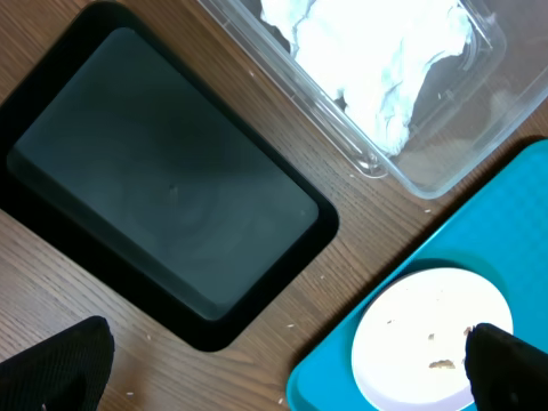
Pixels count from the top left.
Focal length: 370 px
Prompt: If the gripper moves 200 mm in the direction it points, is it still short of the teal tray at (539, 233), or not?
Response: yes

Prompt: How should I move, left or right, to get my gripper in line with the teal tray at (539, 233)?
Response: right

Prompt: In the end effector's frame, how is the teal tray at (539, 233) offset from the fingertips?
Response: right by 280 mm, down by 137 mm, forward by 291 mm

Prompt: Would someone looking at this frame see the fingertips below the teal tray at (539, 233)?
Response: yes

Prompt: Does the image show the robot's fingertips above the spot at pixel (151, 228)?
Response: no

